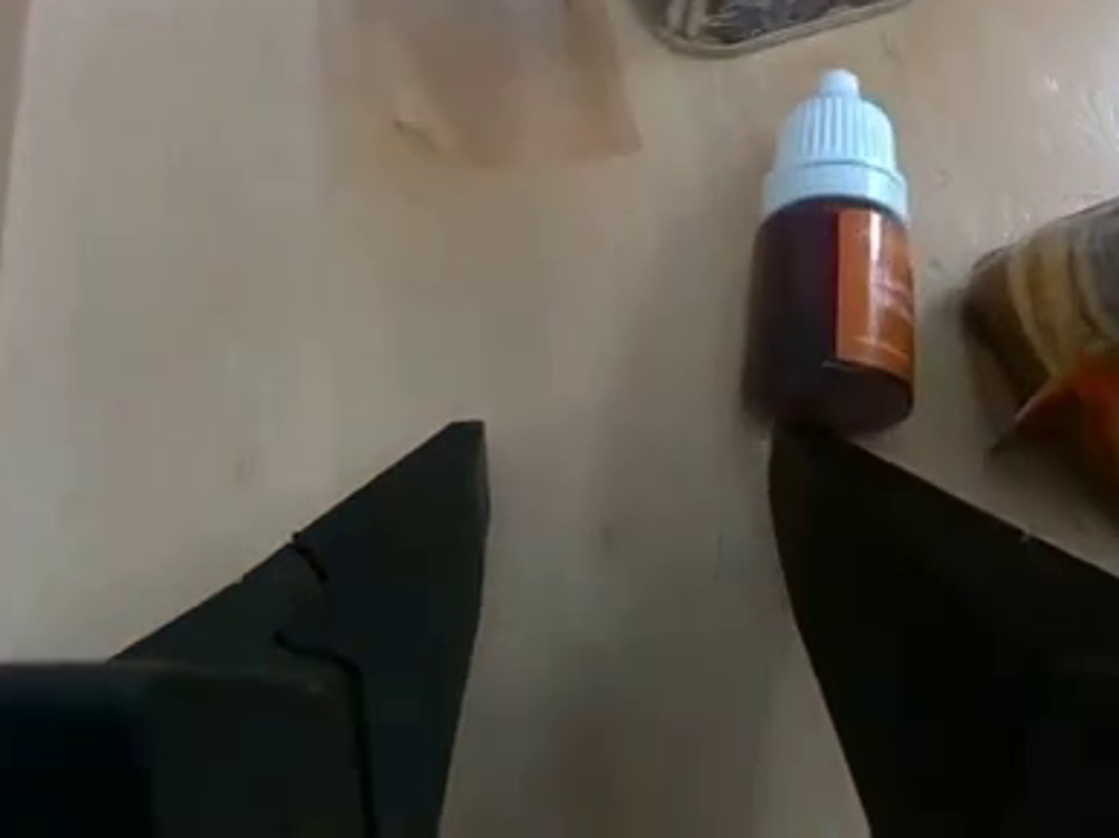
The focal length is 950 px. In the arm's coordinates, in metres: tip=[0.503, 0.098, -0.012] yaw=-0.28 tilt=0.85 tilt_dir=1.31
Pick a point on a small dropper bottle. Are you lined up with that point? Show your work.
Small dropper bottle: at (834, 258)
Where the gripper would land if lowered straight down: (653, 474)
Gap right in the picture ≈ 0.019 m
Gap up in the picture ≈ 0.018 m
Picture right, in the arm's axes = (cos(yaw), sin(yaw)) = (cos(-0.28), sin(-0.28)) = (0.961, -0.276)
Picture up, in the arm's axes = (-sin(yaw), cos(yaw)) = (0.276, 0.961)
Move = gap right × picture right + gap up × picture up = 0.019 × (0.961, -0.276) + 0.018 × (0.276, 0.961) = (0.023, 0.012) m
Target = tip + move = (0.503, 0.098) + (0.023, 0.012) = (0.526, 0.110) m
Length of the move = √(0.023² + 0.012²) = 0.026 m
Lined up (within 0.02 m)? 0.026 ≥ 0.02, so no
